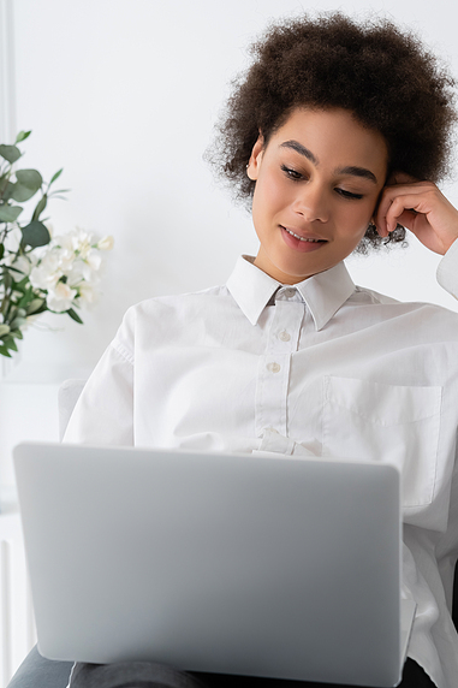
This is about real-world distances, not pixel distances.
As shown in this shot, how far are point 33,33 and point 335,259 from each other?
1.41 metres

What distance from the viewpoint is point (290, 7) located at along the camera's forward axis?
78.0 inches

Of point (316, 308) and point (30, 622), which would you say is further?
point (30, 622)

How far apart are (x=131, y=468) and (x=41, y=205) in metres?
1.39

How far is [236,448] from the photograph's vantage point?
1063 mm

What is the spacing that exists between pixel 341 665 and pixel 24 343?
166 centimetres

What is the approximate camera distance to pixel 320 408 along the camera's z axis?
1078mm

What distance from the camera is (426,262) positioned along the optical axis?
199cm

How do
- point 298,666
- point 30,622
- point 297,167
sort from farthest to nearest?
point 30,622
point 297,167
point 298,666

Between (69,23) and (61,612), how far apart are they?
70.4 inches

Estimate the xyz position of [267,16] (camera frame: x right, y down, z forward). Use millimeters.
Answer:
(100, -854, 2001)

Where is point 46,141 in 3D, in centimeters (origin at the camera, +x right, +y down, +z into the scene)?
(-51, -56, 215)

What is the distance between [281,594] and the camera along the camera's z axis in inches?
27.2

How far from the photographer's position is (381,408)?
1.09 meters

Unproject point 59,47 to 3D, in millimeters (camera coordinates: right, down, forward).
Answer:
(-464, -812, 2125)

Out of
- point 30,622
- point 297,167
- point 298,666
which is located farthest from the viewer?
point 30,622

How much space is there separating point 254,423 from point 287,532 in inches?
16.8

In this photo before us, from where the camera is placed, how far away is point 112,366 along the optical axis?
1189 mm

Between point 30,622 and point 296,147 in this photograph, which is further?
point 30,622

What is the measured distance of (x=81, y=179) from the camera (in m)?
2.14

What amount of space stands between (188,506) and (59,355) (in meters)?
1.60

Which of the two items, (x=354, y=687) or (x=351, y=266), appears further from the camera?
(x=351, y=266)

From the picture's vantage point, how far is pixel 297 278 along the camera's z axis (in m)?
1.21
